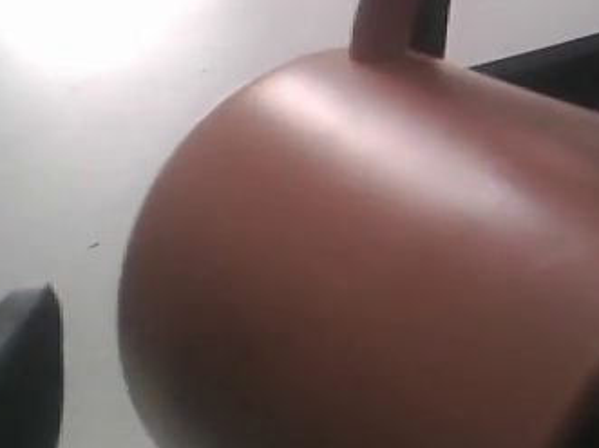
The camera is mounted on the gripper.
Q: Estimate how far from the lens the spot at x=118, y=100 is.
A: Its depth is about 547 millimetres.
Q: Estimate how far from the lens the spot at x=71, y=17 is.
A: Its depth is about 614 millimetres.
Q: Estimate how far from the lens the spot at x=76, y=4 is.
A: Its depth is about 625 millimetres.
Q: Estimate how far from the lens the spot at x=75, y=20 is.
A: Its depth is about 610 millimetres.
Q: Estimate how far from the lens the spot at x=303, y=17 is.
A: Its depth is about 604 millimetres.
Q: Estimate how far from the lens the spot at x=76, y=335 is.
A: Its depth is about 426 millimetres.
